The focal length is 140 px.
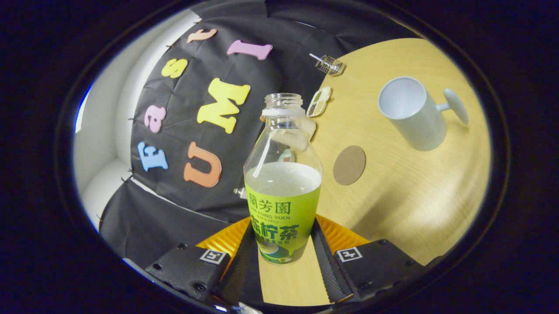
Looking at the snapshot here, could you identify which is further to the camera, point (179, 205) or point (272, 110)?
point (179, 205)

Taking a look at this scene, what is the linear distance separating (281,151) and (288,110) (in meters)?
0.04

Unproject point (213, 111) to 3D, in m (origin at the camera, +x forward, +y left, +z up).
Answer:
(0.770, 0.447, 0.358)

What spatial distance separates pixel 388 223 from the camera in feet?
0.43

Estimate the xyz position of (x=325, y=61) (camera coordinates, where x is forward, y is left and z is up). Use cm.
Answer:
(48.1, -20.1, 54.2)

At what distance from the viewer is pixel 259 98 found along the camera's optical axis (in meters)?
0.76

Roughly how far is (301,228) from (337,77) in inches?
30.75

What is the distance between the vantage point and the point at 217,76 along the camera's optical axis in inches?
26.78

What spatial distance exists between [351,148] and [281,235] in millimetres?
296

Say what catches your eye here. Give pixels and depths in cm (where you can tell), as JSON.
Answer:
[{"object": "round brown coaster", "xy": [349, 165], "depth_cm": 30.0}, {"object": "small flat packet", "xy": [319, 101]}, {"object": "white cup", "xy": [412, 112]}, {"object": "light wooden table", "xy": [406, 196]}, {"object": "open bottle", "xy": [283, 183], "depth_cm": 9.0}]

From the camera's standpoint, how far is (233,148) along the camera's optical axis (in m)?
0.85

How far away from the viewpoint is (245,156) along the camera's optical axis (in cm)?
87.8

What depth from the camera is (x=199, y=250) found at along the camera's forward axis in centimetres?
6.2

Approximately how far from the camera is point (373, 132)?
10.06 inches

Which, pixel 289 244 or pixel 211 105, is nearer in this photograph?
pixel 289 244

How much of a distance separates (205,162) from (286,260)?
3.050 feet

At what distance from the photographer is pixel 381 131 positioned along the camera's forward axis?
0.749 feet

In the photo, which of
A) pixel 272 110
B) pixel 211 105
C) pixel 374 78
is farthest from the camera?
pixel 211 105
